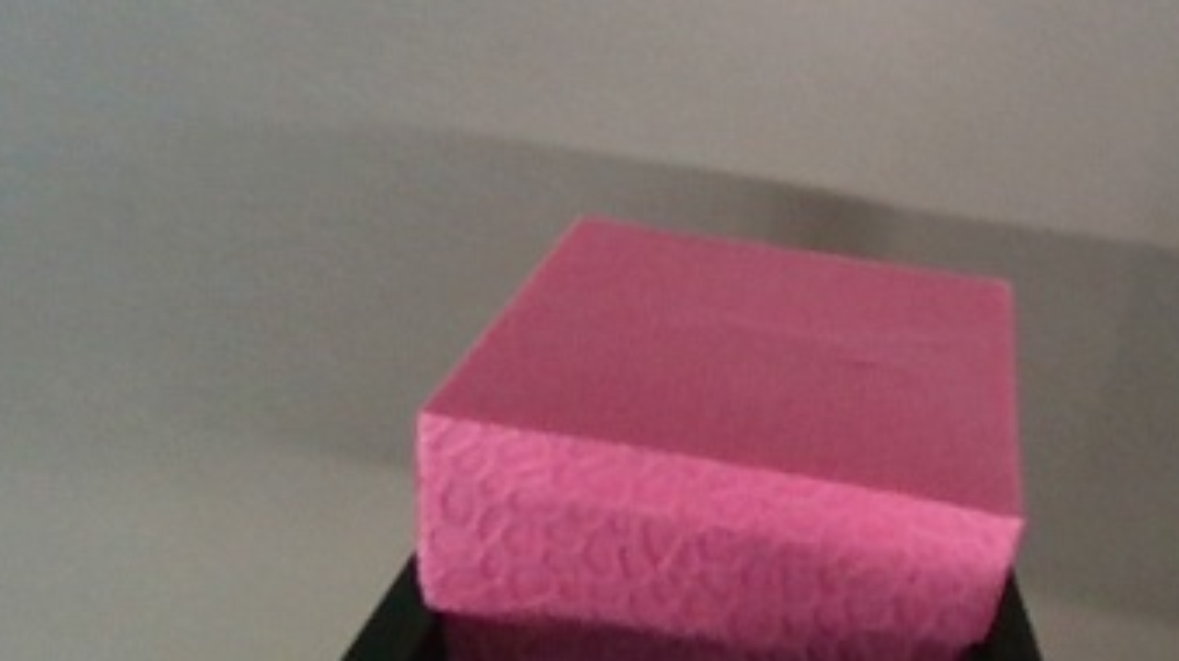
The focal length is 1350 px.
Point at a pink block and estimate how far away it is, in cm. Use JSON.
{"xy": [725, 488], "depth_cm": 12.9}
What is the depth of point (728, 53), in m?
0.225
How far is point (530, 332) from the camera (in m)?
0.149
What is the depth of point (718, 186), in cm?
23.2
